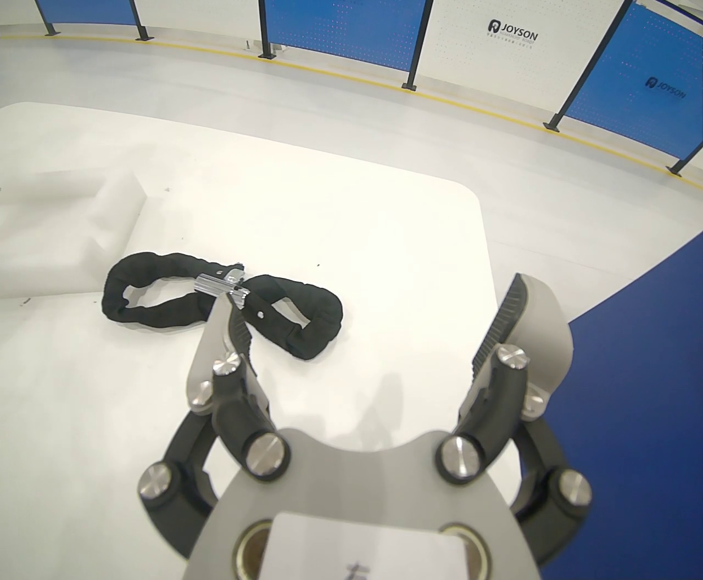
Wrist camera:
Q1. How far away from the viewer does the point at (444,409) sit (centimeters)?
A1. Estimated at 25.1 centimeters.

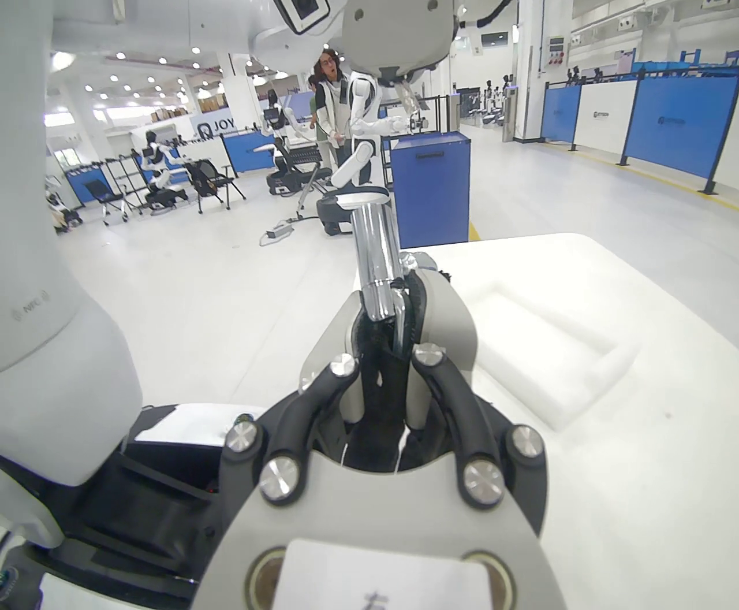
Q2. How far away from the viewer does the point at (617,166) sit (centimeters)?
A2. Estimated at 360.0 centimeters.

